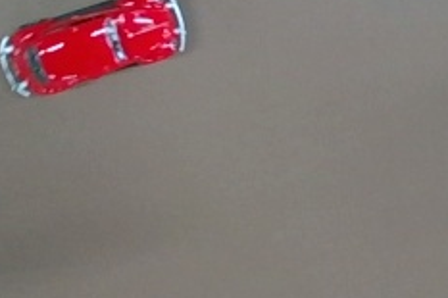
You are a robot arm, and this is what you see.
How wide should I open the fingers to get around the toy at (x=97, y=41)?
about 0.043 metres

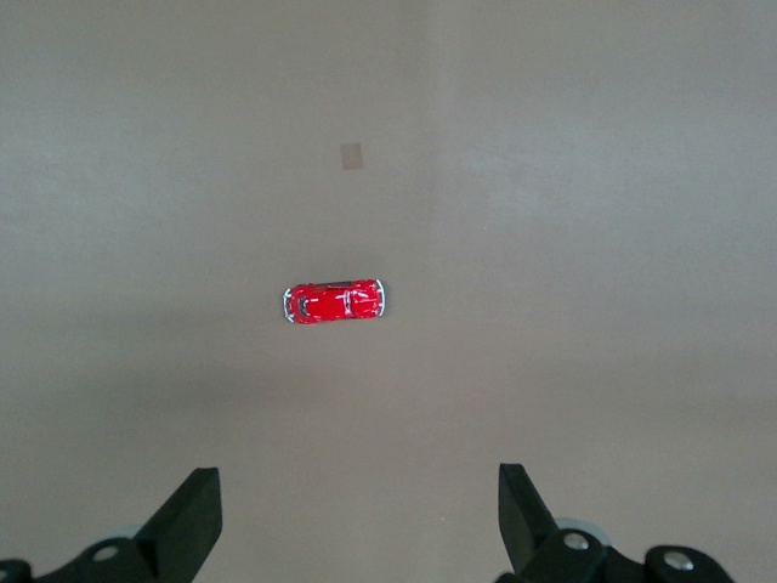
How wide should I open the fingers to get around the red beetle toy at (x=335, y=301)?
about 0.042 metres

